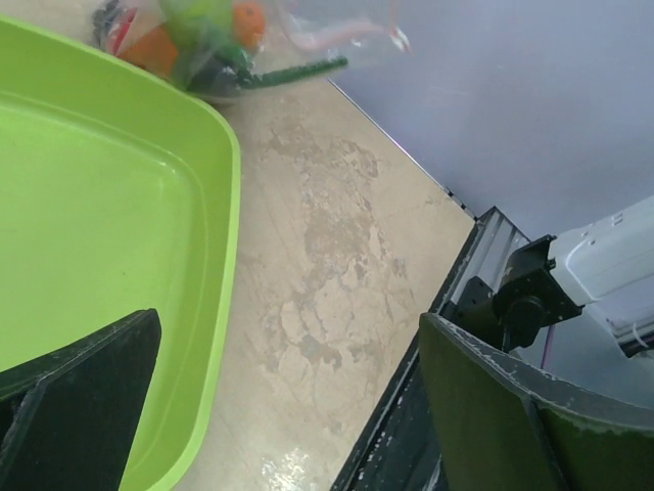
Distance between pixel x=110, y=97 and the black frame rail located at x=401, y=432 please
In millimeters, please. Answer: 421 millimeters
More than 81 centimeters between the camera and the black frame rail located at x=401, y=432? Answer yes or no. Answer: no
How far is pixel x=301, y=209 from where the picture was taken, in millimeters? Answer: 526 millimeters
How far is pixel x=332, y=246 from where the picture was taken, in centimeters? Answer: 52.0 centimeters
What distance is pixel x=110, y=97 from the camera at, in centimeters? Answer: 40.4 centimeters
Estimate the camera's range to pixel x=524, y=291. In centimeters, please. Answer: 44.8 centimeters
